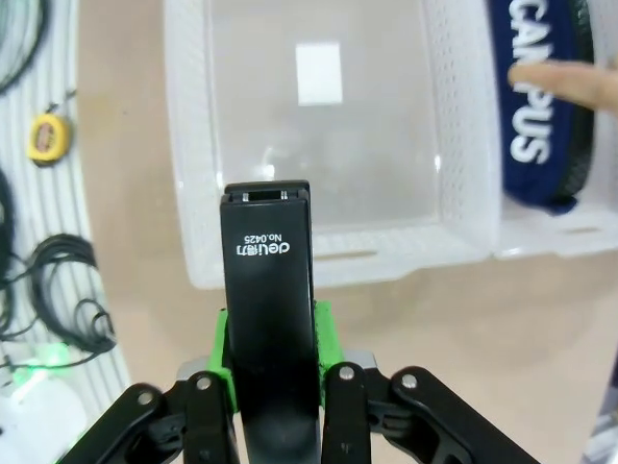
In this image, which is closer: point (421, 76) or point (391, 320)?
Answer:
point (421, 76)
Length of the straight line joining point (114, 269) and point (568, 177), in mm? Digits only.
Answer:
391
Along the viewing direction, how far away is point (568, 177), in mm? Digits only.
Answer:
230
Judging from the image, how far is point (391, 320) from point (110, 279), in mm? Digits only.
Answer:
266
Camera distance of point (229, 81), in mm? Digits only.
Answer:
286
